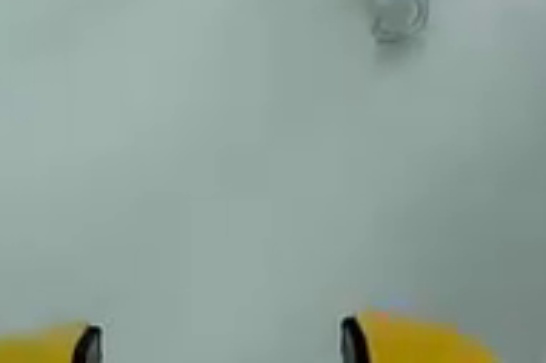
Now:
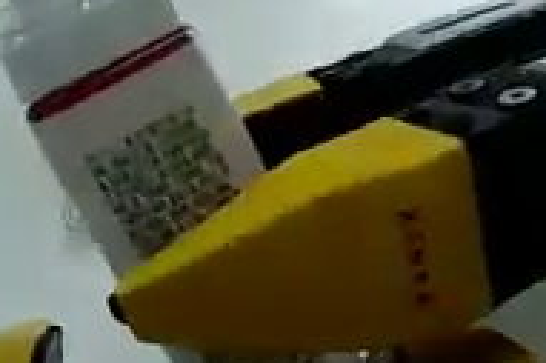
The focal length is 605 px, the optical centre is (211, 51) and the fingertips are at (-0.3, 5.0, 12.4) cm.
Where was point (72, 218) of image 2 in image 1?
[384, 31]
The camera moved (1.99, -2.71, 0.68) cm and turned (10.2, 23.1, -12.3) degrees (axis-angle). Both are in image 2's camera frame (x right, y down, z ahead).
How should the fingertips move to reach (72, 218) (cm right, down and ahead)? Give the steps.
Same point in image 1: (384, 31)
Lens distortion: too large to triangulate
Depth by eye ≈ 26.3 cm
Right of the camera ≈ -6.3 cm
Down from the camera ≈ 7.6 cm
Offset = (right, down, depth) - fingertips = (-6.3, 7.6, 26.3) - (-0.3, 5.0, 12.4) = (-6.0, 2.6, 13.9) cm
If I closed now, would that point be between the fingertips? no
